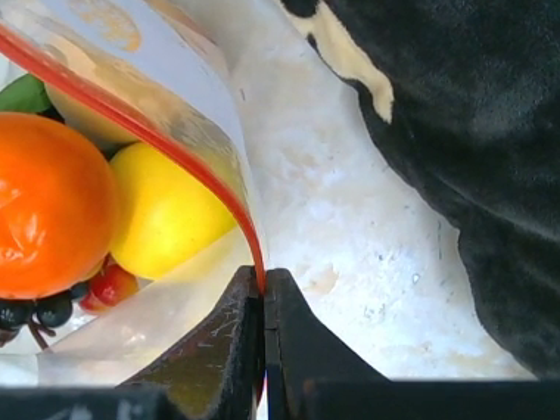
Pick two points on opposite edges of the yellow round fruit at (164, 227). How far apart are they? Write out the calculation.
Real size ≈ 5.2 cm
Edges: (114, 177), (192, 255)
Size in pixels = √((192 - 114)² + (255 - 177)²) = 110 px
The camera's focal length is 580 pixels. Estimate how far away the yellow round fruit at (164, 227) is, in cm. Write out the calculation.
Depth = focal length × real size / size in pixels = 580 × 5.2 / 110 = 27.4 cm
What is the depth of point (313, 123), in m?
0.36
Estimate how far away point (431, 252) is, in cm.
36.5
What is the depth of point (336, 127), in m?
0.36
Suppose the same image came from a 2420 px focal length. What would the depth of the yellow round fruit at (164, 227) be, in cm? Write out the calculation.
Depth = focal length × real size / size in pixels = 2420 × 5.2 / 110 = 114.4 cm
